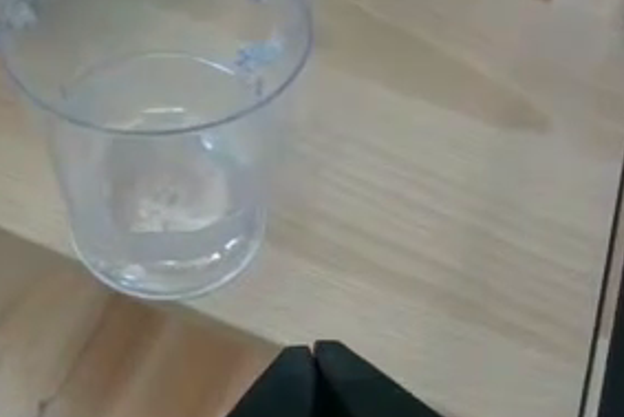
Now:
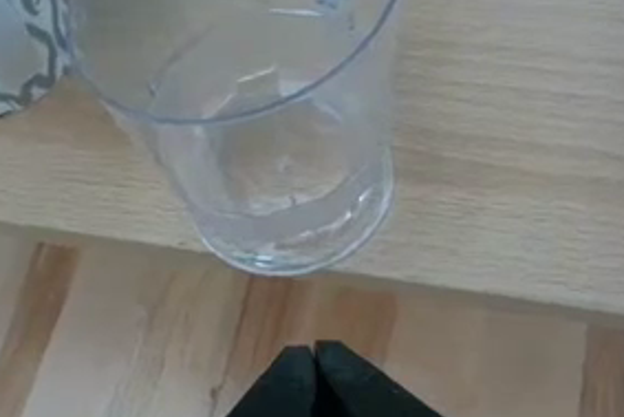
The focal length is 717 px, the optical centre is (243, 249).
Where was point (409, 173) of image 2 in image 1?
[276, 238]
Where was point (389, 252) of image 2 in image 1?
[238, 301]
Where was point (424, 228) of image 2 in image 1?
[275, 288]
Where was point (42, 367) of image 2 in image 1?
out of view
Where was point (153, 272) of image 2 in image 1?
[16, 273]
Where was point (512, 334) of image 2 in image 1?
hidden
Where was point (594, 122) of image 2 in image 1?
[440, 236]
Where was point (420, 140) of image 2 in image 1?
[292, 210]
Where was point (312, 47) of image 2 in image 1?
[220, 102]
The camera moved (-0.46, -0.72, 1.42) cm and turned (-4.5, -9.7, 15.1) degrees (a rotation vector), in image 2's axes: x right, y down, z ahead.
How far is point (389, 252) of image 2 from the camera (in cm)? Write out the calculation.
Match in image 1: (238, 301)
Lens distortion: small
With the camera's turn undone = (238, 301) rotated by (4.5, 9.7, -15.1) degrees = (365, 229)
Shift in x = 365 - 389 = -24 px
Pixels from centre = 365 - 243 = 122 px
Depth = (focal length * move right - pixels from centre * move ahead) / shift = (717 * (-0.46) - 122 * 1.42) / (-24) = (-329.82 - 173.24) / (-24) = -503.06 / (-24) = 21.0 cm
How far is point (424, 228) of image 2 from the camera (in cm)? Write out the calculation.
Match in image 1: (275, 288)
Lens distortion: small
With the camera's turn undone = (275, 288) rotated by (4.5, 9.7, -15.1) degrees = (399, 206)
Shift in x = 399 - 424 = -25 px
Pixels from centre = 399 - 243 = 156 px
Depth = (focal length * move right - pixels from centre * move ahead) / shift = (717 * (-0.46) - 156 * 1.42) / (-25) = (-329.82 - 221.52) / (-25) = -551.34 / (-25) = 22.1 cm
